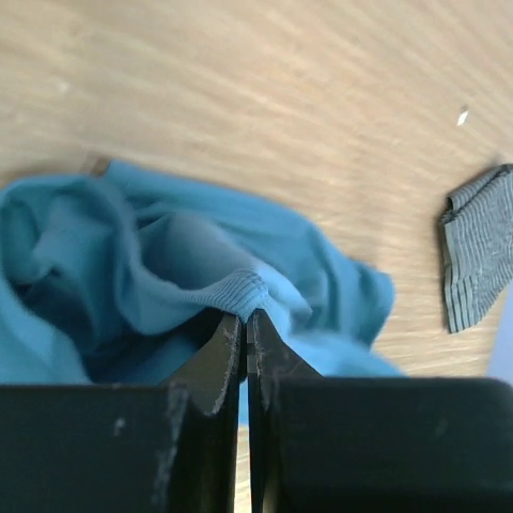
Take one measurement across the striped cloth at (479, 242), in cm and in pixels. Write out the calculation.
Real size ≈ 21.2 cm
Edge pixels: (474, 324), (484, 174)
Apparent size = √((484 − 474)² + (324 − 174)²) = 150 px
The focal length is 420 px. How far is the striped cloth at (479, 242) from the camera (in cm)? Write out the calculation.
Distance = focal length × real size / apparent size = 420 × 21.2 / 150 = 59.4 cm
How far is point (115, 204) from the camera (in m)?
0.25
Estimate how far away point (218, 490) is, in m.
0.06
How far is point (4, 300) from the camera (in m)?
0.21
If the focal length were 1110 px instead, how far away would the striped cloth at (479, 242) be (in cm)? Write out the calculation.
Distance = focal length × real size / apparent size = 1110 × 21.2 / 150 = 156.9 cm
